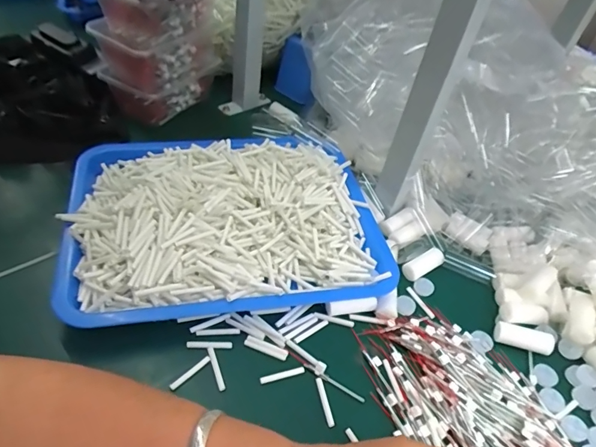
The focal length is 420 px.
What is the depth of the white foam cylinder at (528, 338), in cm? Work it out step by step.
Edge pixels: (493, 330), (554, 347)
Real span ≈ 6.3 cm
Apparent span = √((554 - 493)² + (347 - 330)²) = 63 px
Distance from the camera = focal length · real span / apparent span = 420 · 6.3 / 63 = 42.0 cm
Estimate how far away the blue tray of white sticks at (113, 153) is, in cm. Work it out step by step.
Edge pixels: (50, 287), (398, 269)
Real span ≈ 38.1 cm
Apparent span = √((398 - 50)² + (287 - 269)²) = 348 px
Distance from the camera = focal length · real span / apparent span = 420 · 38.1 / 348 = 46.0 cm
